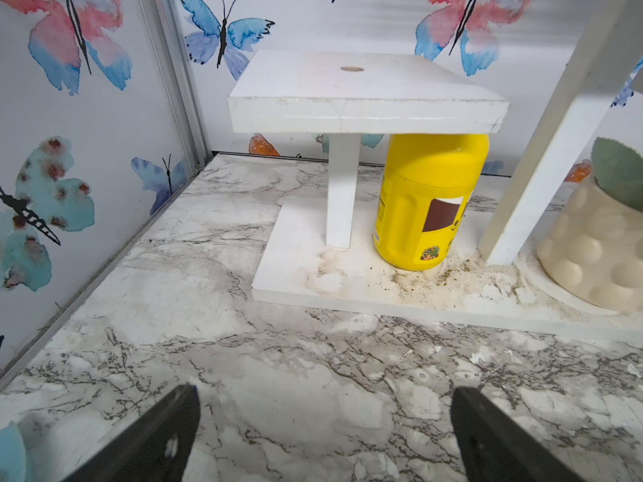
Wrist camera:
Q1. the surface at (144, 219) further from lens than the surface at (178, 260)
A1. yep

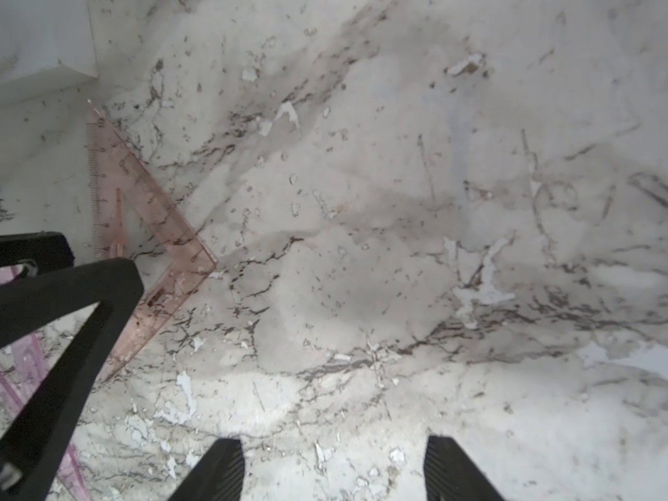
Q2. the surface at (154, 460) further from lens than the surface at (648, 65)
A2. yep

